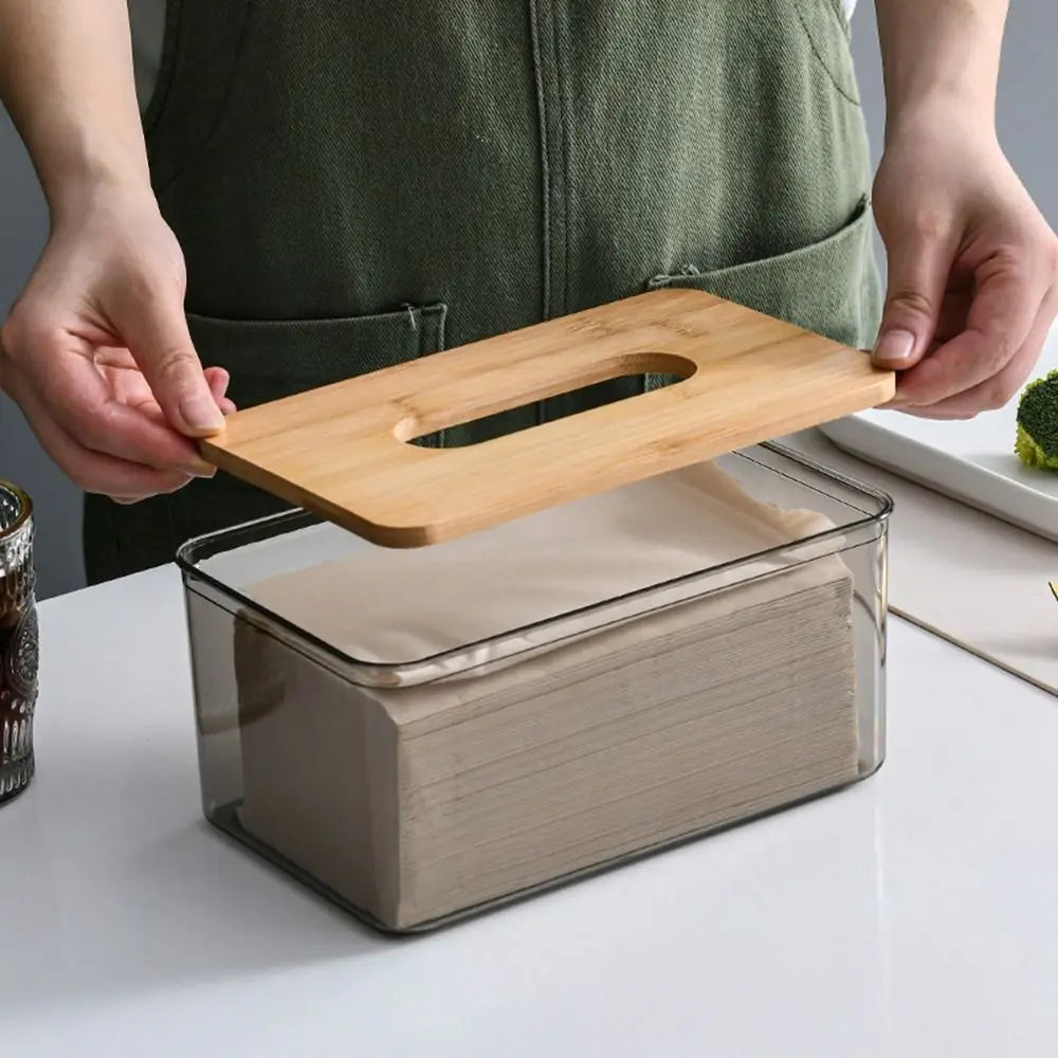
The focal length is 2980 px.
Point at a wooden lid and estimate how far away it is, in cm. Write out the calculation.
Location: (545, 458)
Opposite edges: (206, 458), (868, 358)
Size in pixels = √((868 − 206)² + (458 − 358)²) = 670 px
True size ≈ 21.5 cm
Distance = focal length × true size / size in pixels = 2980 × 21.5 / 670 = 95.6 cm
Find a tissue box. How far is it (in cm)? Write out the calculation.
Location: (539, 683)
Opposite edges: (200, 747), (882, 615)
Size in pixels = √((882 − 200)² + (747 − 615)²) = 695 px
True size ≈ 22.1 cm
Distance = focal length × true size / size in pixels = 2980 × 22.1 / 695 = 94.8 cm
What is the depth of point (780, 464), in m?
1.021
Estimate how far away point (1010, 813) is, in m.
0.973
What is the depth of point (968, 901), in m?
0.929
